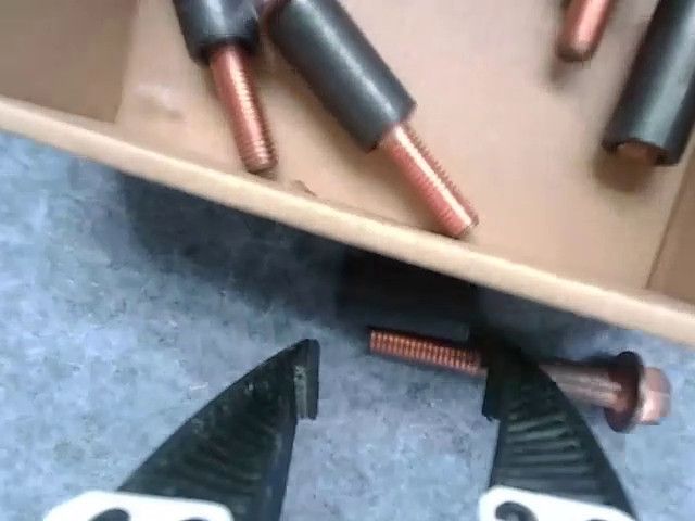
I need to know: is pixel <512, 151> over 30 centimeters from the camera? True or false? false
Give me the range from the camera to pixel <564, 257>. 12.5 centimeters
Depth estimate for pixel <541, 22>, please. 12.1 centimeters
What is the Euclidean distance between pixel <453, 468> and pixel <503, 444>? 5.2 centimeters
